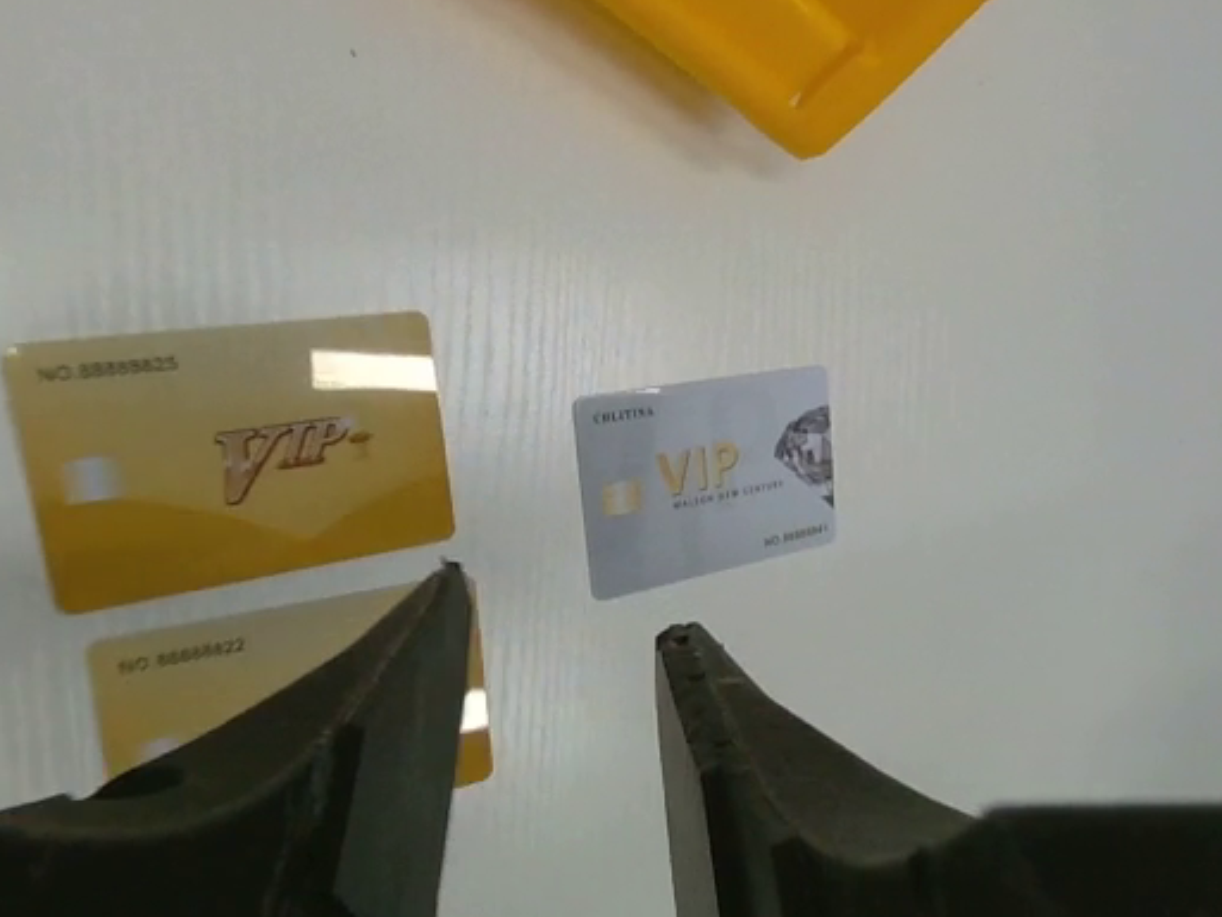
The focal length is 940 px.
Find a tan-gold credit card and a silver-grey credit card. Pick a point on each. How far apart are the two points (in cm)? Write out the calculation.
Tan-gold credit card: at (208, 456), depth ~ 19.5 cm
Silver-grey credit card: at (706, 477), depth ~ 25.9 cm
Offset across the image ~ 11.1 cm
Depth offset = 25.9 - 19.5 = 6.4 cm
Total distance = sqrt(offset across the image**2 + depth offset**2) = sqrt(11.1**2 + 6.4**2) = 12.8 cm
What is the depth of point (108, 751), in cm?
19.3
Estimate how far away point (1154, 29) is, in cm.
33.3
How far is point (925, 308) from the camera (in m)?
0.294
